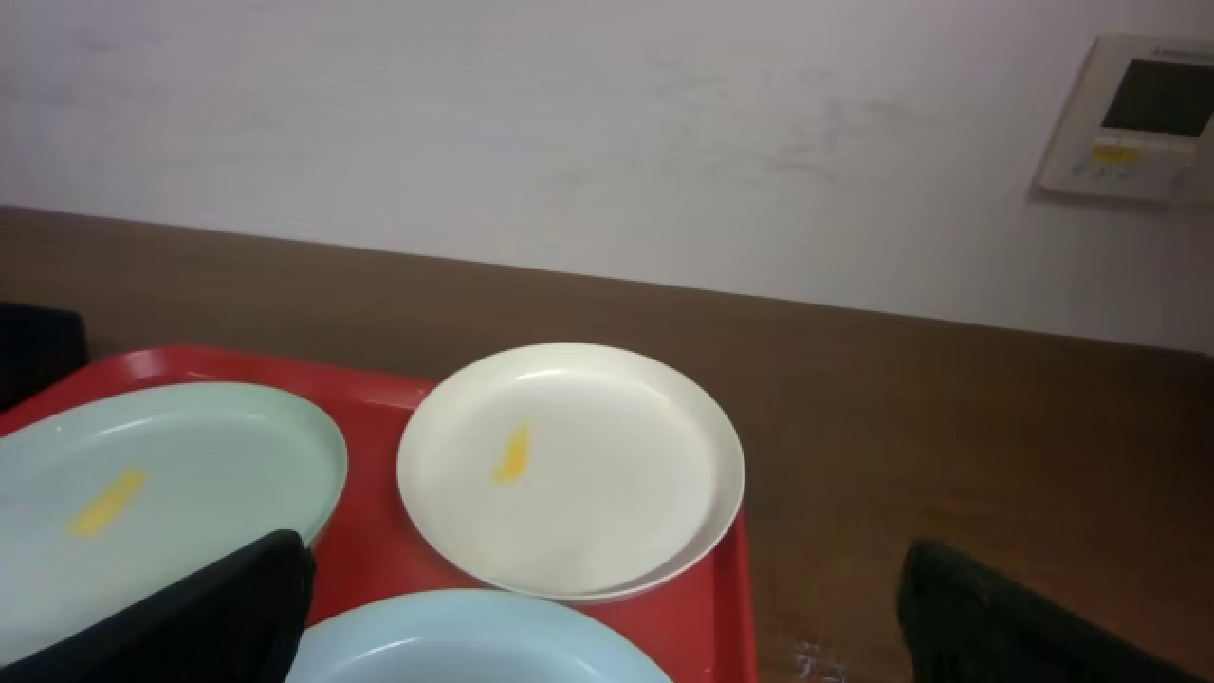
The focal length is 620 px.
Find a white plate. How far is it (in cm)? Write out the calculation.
Pixel: (575, 524)
Endpoints: (399, 472), (742, 472)
Span in the image = 742 - 399 = 343 px
Real span ≈ 18.5 cm
Depth = focal length * real span / span in the image = 620 * 18.5 / 343 = 33.4 cm
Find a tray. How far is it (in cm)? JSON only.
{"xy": [685, 623], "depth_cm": 28.1}
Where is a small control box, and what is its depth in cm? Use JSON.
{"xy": [1131, 148], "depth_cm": 51.7}
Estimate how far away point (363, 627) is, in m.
0.245
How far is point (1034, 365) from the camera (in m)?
0.550
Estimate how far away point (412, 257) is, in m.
0.633
